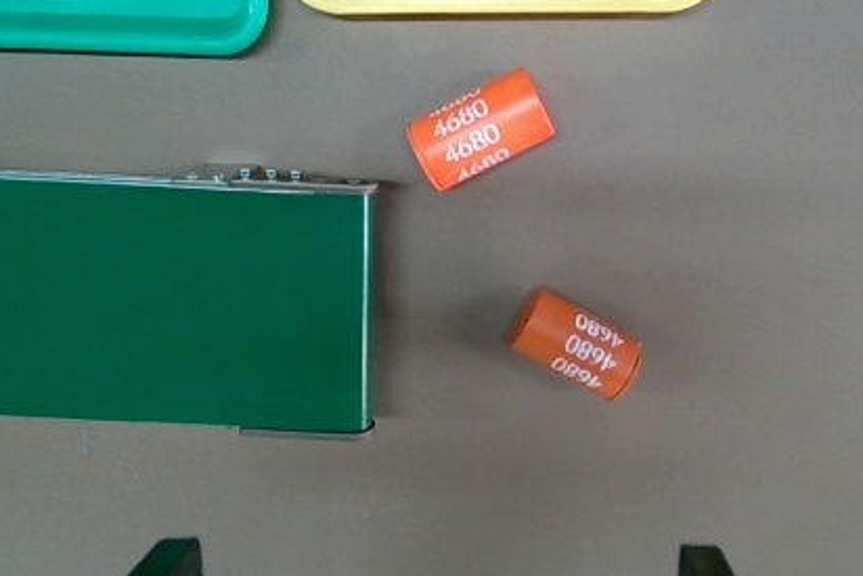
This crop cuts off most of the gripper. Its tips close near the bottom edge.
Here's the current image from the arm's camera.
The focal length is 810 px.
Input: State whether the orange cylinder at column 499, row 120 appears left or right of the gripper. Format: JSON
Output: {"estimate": "right"}
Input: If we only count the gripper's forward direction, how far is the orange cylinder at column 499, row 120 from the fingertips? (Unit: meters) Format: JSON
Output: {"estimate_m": 0.331}
